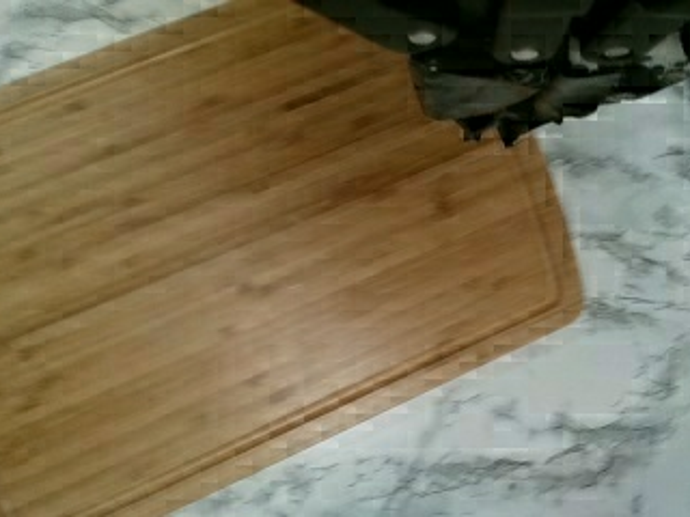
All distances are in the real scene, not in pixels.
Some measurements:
- What is the direct line distance between the spot at pixel <132, 350> and the spot at pixel <65, 225>? No need to be exact.
- The distance is about 9 centimetres.
- Straight-line distance, the spot at pixel <24, 276> to the spot at pixel <389, 98>? No need to be exact.
- That's roughly 26 centimetres.
- what depth is the spot at pixel <65, 225> at
No need to be exact.
- It's 43 centimetres away.
- Work out how far the spot at pixel <132, 350> is from the camera's viewpoint. No need to be exact.
- Depth: 42 centimetres.
